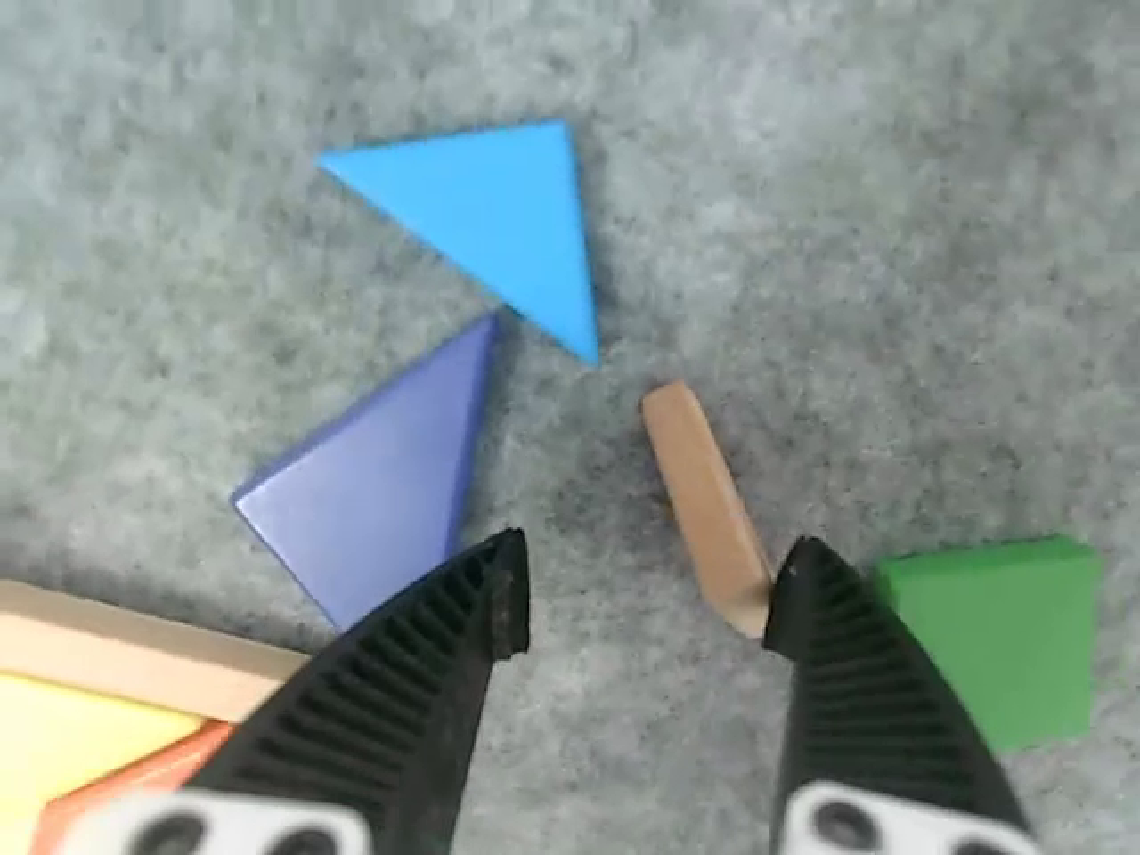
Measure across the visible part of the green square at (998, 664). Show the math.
Actual size ≈ 3.7 cm
Endpoints: (983, 546), (1010, 751)
Size in pixels = √((1010 - 983)² + (751 - 546)²) = 207 px
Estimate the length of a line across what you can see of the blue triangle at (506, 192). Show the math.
Actual size ≈ 2.4 cm
Endpoints: (455, 262), (559, 122)
Size in pixels = √((559 - 455)² + (262 - 122)²) = 174 px
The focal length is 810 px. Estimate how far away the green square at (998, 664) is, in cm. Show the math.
Depth = focal length × actual size / size in pixels = 810 × 3.7 / 207 = 14.5 cm
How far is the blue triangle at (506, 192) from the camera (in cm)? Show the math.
Depth = focal length × actual size / size in pixels = 810 × 2.4 / 174 = 11.2 cm
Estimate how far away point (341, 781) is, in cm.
8.0
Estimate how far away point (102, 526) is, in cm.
12.9
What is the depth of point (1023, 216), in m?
0.127
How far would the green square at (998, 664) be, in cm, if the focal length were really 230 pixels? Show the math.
Depth = focal length × actual size / size in pixels = 230 × 3.7 / 207 = 4.1 cm
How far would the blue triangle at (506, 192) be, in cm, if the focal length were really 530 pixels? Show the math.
Depth = focal length × actual size / size in pixels = 530 × 2.4 / 174 = 7.3 cm
